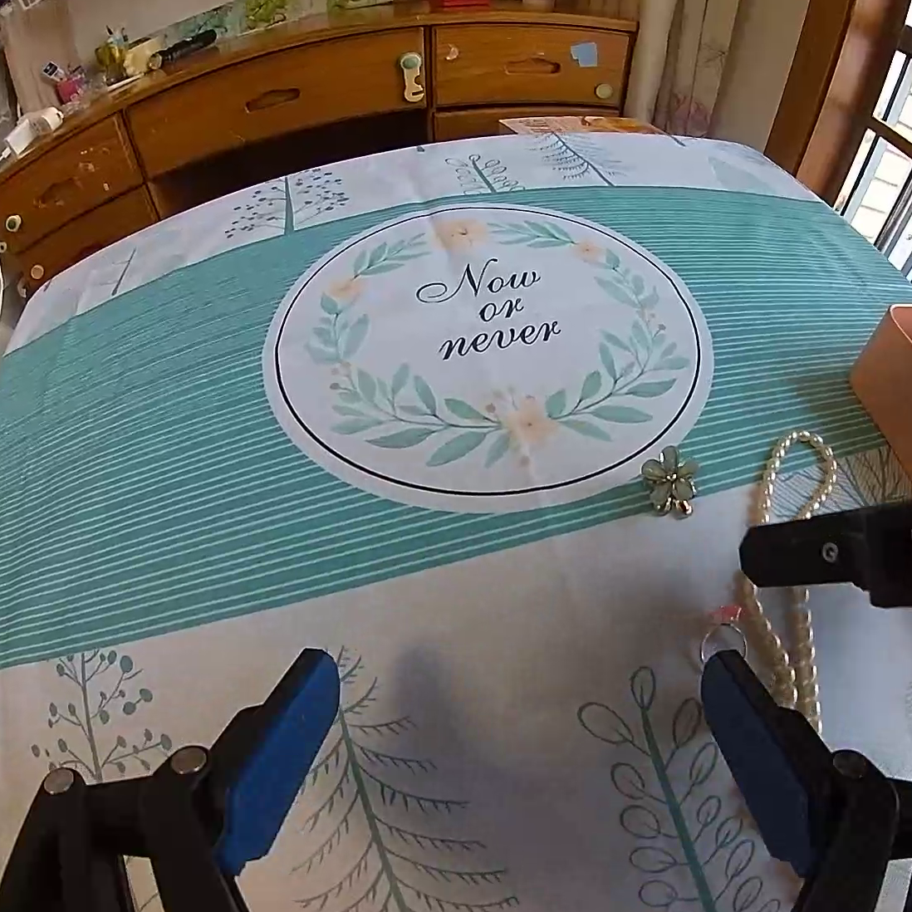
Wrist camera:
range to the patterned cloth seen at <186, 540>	16 cm
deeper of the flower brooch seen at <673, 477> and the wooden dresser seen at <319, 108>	The wooden dresser
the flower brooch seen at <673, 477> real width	2 cm
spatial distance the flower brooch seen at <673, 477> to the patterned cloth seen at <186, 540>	17 cm
